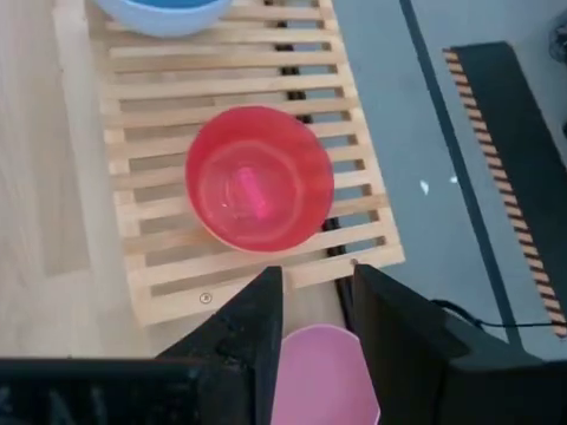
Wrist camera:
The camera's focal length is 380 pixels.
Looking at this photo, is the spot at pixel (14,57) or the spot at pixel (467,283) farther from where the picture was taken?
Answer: The spot at pixel (467,283)
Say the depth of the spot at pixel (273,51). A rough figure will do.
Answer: 39 centimetres
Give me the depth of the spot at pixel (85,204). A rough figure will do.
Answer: 45 centimetres
